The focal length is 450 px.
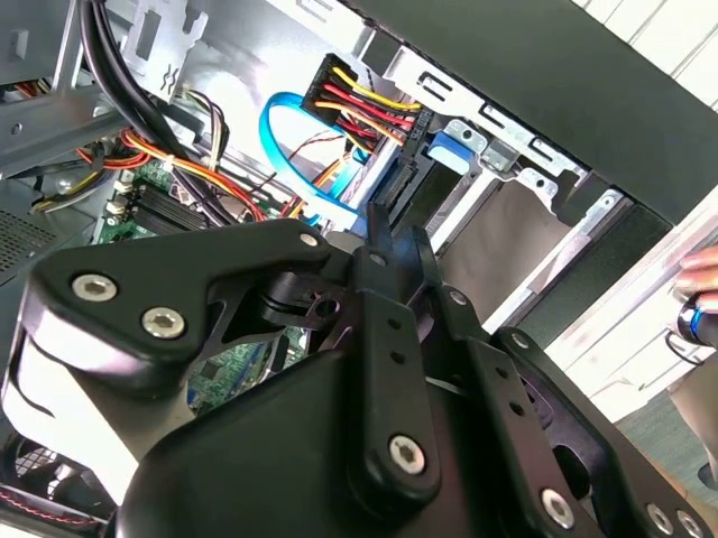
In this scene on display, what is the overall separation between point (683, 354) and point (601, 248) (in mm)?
318

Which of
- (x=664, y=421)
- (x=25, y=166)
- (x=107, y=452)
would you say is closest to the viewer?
(x=107, y=452)

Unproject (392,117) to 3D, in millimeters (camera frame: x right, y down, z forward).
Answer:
(12, -54, 160)

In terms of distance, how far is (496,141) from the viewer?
6.76 inches

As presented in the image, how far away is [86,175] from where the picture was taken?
0.335m

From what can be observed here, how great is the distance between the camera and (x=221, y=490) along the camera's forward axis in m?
0.055

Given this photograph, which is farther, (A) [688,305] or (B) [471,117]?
(A) [688,305]

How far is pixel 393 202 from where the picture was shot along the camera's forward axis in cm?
19.0

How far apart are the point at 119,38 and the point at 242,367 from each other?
11.31 inches

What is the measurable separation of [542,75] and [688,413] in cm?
63.1

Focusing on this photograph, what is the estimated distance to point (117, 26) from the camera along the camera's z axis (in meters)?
0.293

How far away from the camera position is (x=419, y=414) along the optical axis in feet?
0.237

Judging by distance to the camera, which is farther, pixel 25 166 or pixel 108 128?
pixel 108 128

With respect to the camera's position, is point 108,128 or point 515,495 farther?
point 108,128

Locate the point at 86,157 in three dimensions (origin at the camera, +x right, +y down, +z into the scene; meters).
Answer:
(-0.178, -0.072, 0.288)

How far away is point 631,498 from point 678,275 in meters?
0.353

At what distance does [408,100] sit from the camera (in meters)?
0.163

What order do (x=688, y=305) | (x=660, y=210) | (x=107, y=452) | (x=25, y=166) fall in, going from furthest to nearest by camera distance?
1. (x=688, y=305)
2. (x=25, y=166)
3. (x=660, y=210)
4. (x=107, y=452)

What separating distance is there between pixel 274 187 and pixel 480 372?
287 millimetres

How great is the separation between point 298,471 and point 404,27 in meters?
0.132

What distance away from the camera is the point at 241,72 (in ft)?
1.021

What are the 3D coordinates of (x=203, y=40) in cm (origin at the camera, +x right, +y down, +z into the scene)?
(-10.6, -15.5, 30.3)

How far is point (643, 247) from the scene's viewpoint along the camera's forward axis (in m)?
0.168
